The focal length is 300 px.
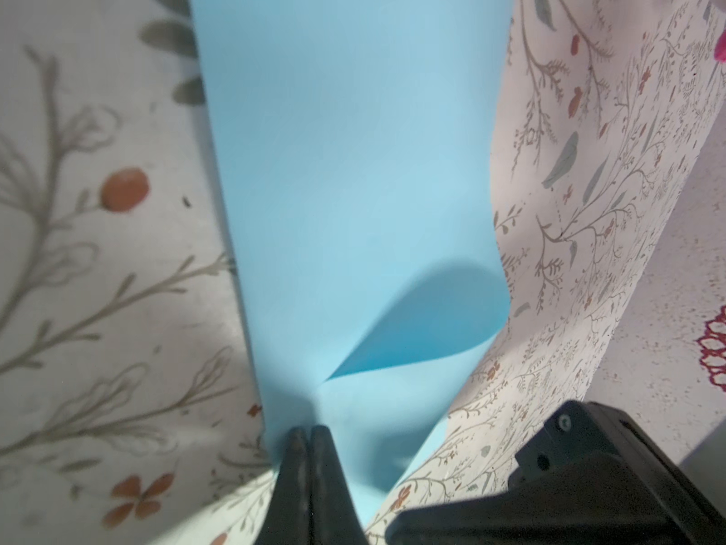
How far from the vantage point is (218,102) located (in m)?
0.050

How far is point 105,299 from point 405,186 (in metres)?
0.075

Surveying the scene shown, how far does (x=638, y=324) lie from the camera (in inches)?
22.33

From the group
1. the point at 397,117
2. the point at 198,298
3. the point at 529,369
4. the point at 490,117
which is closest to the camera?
the point at 198,298

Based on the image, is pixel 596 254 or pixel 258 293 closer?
pixel 258 293

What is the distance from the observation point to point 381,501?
145mm

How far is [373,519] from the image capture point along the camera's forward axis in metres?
0.157

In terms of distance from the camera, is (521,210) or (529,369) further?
(529,369)

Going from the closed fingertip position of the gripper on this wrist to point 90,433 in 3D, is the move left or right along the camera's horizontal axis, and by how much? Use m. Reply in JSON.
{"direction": "left", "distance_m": 0.035}

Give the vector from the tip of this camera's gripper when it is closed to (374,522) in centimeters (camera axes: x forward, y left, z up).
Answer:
(6.5, -2.2, -6.8)

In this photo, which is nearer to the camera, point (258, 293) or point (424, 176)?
point (258, 293)

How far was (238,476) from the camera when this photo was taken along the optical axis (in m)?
0.082

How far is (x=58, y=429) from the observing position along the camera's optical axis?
4.7cm

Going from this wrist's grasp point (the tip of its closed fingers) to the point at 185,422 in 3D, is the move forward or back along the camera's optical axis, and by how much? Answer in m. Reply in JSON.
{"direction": "back", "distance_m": 0.028}

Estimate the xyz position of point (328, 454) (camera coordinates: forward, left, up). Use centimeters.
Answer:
(7.9, 1.0, -4.4)

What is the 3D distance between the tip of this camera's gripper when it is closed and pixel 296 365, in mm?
28

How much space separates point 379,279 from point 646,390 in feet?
2.198

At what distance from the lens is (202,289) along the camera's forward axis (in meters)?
0.058

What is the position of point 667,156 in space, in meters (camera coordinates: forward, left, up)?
(0.330, -0.273, 0.100)

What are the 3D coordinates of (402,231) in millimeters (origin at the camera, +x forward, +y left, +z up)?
(94, -11, 11)

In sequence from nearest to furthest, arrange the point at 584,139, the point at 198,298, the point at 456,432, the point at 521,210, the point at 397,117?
the point at 198,298, the point at 397,117, the point at 521,210, the point at 584,139, the point at 456,432

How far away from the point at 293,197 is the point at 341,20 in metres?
0.034

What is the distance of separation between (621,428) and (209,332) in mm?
157

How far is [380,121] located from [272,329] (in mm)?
55

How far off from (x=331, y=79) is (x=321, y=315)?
2.09 inches

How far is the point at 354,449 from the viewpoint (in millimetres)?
117

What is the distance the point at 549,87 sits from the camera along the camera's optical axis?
5.20 inches
